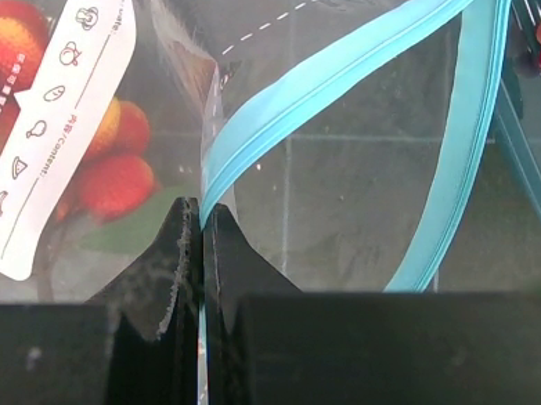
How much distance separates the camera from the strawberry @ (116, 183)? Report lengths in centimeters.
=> 34.5
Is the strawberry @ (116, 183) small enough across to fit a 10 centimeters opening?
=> Yep.
